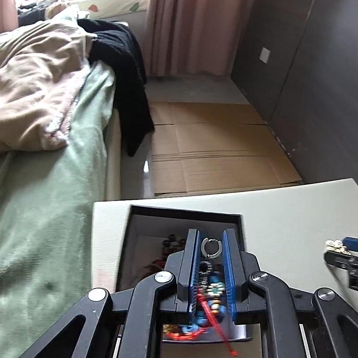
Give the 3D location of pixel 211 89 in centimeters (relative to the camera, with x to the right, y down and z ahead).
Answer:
(21.6, -63.6, 143.6)

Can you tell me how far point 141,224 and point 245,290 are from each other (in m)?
0.15

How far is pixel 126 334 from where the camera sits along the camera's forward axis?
0.05m

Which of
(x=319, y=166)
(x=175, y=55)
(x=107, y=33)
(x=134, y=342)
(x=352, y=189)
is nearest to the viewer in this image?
(x=134, y=342)

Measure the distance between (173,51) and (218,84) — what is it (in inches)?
16.99

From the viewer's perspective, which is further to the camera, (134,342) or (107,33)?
(107,33)

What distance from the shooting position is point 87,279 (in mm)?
204

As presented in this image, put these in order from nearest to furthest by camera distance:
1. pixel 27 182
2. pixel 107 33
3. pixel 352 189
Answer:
pixel 27 182, pixel 352 189, pixel 107 33

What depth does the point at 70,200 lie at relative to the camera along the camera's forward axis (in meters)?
0.26

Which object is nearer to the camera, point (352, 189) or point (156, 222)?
point (156, 222)

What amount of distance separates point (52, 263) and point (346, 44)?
1.03 metres

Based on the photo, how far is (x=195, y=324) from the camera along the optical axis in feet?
0.48

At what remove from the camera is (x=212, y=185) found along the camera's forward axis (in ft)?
2.84

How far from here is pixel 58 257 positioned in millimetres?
206

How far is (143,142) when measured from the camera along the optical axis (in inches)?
40.08

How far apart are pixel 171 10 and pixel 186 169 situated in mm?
1046

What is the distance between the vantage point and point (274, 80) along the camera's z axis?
104.0 cm

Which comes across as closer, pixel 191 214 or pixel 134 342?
pixel 134 342

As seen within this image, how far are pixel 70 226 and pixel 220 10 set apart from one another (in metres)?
1.52

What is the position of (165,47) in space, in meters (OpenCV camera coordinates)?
(-0.122, -0.876, 1.259)

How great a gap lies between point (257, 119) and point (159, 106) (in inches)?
23.63

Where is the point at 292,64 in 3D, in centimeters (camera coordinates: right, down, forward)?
(55.2, -59.1, 87.3)

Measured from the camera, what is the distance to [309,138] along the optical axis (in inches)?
32.93
